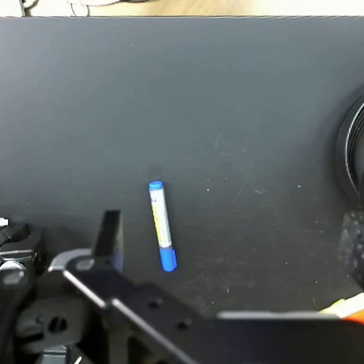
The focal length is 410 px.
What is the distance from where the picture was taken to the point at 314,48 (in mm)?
500

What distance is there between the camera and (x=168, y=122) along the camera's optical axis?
51.1 centimetres

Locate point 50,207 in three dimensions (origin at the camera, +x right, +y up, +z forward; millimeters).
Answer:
(-176, -34, 534)

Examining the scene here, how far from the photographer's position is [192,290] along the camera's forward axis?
591 mm

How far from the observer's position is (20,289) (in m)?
0.101

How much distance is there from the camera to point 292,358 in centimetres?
8.6

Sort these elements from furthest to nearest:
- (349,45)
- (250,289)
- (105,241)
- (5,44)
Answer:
(250,289)
(349,45)
(5,44)
(105,241)

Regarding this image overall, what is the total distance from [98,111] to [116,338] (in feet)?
1.422

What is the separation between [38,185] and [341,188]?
401 mm

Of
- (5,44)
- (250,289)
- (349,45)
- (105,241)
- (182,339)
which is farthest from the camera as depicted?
(250,289)

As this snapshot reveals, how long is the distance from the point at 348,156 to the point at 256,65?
16.4 cm

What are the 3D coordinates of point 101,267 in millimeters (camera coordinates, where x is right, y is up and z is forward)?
(-23, -24, 114)

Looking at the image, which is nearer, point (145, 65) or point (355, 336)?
point (355, 336)

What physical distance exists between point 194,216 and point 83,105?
207 mm

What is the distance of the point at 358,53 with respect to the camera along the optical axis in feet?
1.658

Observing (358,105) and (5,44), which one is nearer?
(5,44)

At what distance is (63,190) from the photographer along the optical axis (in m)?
0.529

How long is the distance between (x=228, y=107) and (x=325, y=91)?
4.75 inches

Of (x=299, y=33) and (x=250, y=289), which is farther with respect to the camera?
(x=250, y=289)

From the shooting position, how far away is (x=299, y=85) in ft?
1.676

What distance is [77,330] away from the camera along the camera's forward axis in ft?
0.377

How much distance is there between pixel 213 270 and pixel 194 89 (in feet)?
0.832

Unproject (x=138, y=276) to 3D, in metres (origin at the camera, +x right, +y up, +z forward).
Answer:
(-0.062, -0.135, 0.578)
